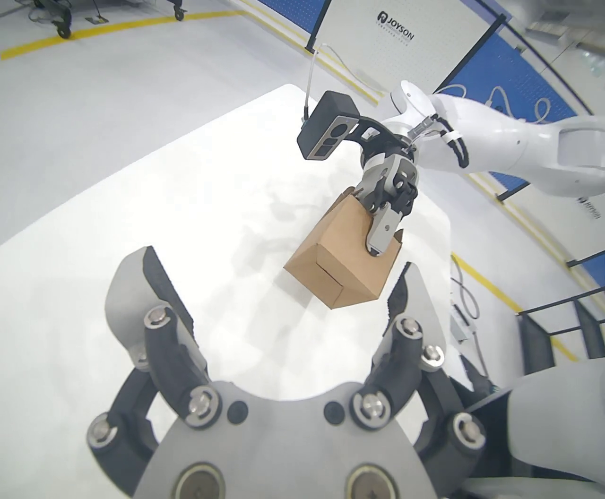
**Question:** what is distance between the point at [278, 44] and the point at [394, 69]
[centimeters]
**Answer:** Close to 125.2 centimeters.

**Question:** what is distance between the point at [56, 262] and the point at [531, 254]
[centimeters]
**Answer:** Close to 352.8 centimeters.

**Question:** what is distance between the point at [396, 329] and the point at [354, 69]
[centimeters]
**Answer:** Close to 325.6 centimeters.

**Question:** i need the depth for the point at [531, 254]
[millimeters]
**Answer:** Maybe 2272 millimeters.

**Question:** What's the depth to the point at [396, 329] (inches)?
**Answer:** Around 3.3 inches.

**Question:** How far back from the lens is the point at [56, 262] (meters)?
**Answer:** About 0.213 meters from the camera.

